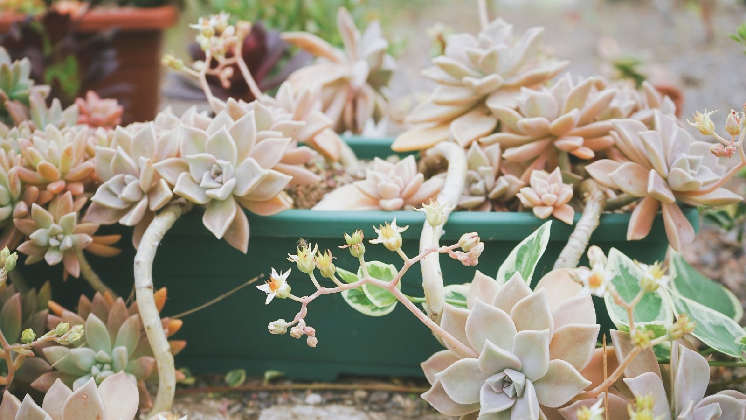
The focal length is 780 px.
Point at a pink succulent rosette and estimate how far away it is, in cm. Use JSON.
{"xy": [513, 350], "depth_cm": 48.1}
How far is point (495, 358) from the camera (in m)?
0.477
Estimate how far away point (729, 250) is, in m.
0.834
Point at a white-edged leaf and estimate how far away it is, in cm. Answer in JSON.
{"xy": [630, 290], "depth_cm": 53.2}
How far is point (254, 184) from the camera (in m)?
0.556
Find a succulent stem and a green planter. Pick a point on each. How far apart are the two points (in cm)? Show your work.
Succulent stem: pixel (151, 306), depth ~ 53.9 cm
Green planter: pixel (328, 314), depth ~ 63.8 cm
Difference in the image plane ~ 11.8 cm
Depth difference = 63.8 - 53.9 = 9.9 cm
Total distance = sqrt(difference in the image plane**2 + depth difference**2) = sqrt(11.8**2 + 9.9**2) = 15.4 cm
